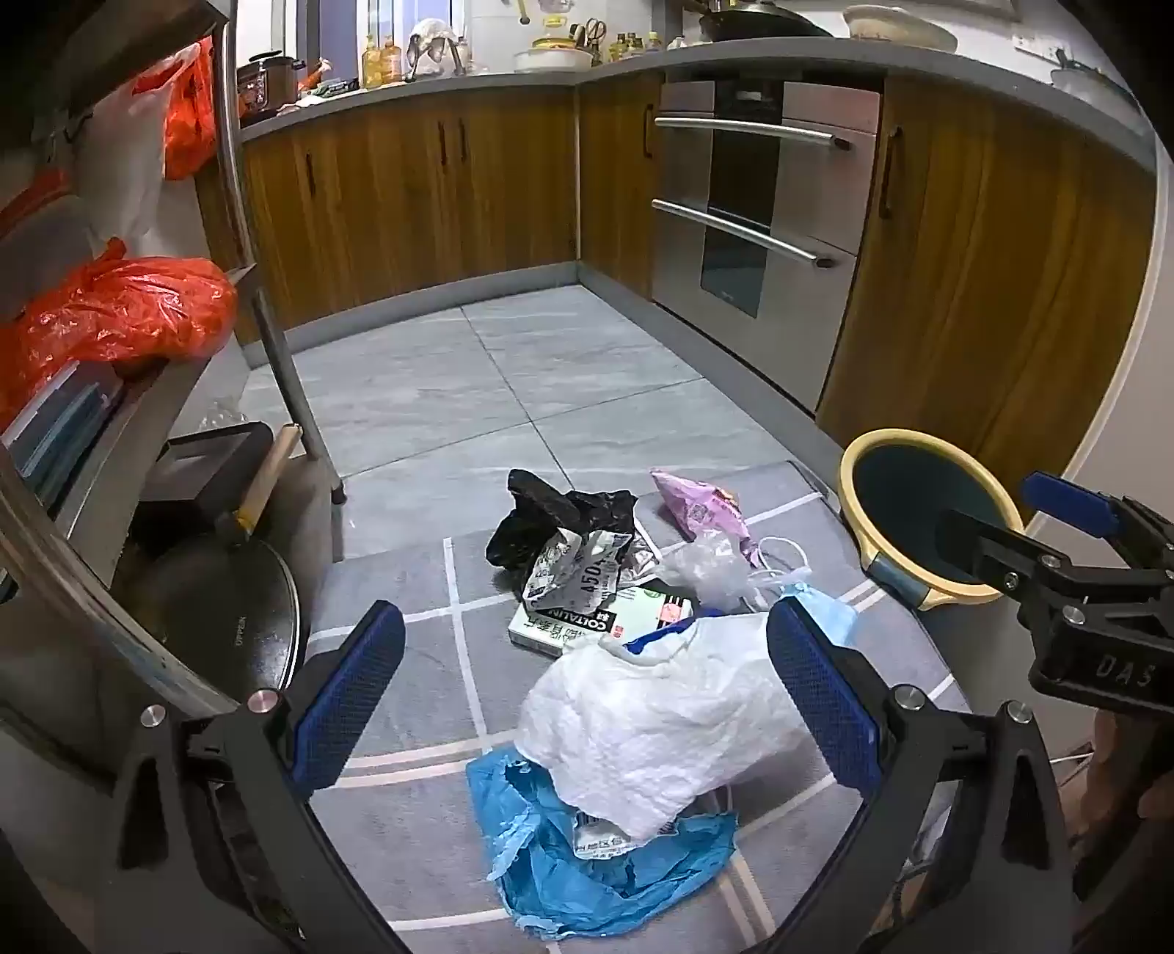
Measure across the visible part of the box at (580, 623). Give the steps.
True size ≈ 14.4 cm
Edge pixels: (509, 635), (691, 606)
Size in pixels = √((691 − 509)² + (635 − 606)²) = 184 px
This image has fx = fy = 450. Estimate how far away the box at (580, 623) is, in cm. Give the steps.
Depth = focal length × true size ÷ size in pixels = 450 × 14.4 ÷ 184 = 35.2 cm
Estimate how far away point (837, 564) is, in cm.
37.7
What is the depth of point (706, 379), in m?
1.059
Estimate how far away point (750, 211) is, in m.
0.713
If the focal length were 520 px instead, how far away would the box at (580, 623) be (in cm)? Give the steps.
Depth = focal length × true size ÷ size in pixels = 520 × 14.4 ÷ 184 = 40.7 cm
